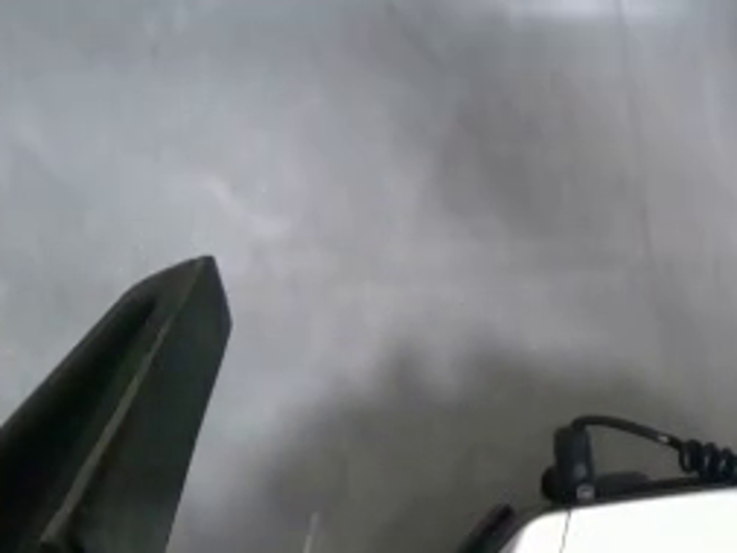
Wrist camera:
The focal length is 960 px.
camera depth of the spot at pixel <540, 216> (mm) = 855
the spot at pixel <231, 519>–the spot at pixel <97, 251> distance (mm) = 243
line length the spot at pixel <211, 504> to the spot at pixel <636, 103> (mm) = 529
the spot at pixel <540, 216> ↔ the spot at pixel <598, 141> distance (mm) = 96
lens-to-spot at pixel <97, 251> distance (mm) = 810
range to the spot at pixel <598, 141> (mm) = 875
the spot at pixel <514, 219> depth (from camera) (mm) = 852
